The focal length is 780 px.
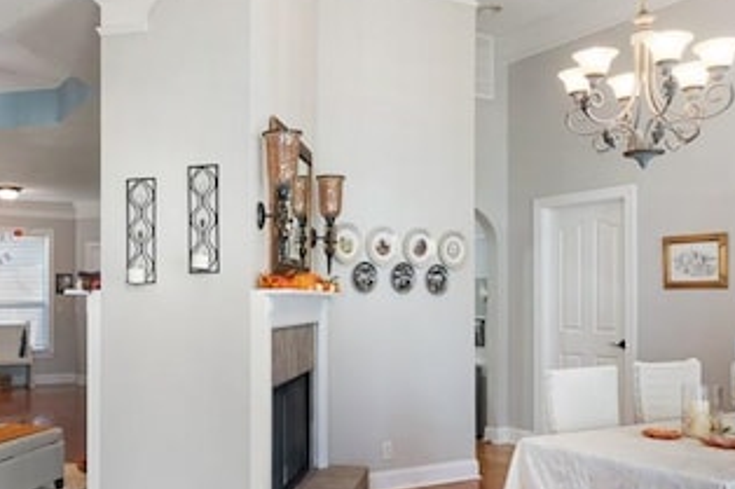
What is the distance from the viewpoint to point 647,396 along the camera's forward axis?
3832 millimetres

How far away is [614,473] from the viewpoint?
2811mm

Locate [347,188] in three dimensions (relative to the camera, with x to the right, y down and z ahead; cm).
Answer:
(-15, -36, 528)

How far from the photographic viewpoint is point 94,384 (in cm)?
346

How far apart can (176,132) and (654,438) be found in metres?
2.37

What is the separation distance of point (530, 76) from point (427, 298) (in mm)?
2472

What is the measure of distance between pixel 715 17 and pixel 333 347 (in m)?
3.43

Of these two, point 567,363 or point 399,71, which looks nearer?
point 399,71

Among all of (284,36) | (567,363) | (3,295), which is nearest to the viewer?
(284,36)

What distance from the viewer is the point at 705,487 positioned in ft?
8.30

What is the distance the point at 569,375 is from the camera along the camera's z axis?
11.9ft

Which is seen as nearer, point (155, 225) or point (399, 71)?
point (155, 225)

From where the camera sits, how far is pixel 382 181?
17.8ft

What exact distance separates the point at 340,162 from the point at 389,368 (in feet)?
4.67

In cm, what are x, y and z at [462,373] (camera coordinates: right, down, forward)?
(66, 93, 560)

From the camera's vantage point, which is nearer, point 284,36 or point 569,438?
point 569,438

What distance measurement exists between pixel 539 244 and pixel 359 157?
2.13 meters

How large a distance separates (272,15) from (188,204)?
1065 mm

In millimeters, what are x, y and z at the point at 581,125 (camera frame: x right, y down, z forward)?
(1681, -931, 6594)

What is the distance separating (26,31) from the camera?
4.19 m

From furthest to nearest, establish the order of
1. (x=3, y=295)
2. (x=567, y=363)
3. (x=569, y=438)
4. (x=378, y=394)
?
(x=3, y=295)
(x=567, y=363)
(x=378, y=394)
(x=569, y=438)

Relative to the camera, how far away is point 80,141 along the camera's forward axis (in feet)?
24.2

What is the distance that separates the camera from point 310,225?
15.0ft
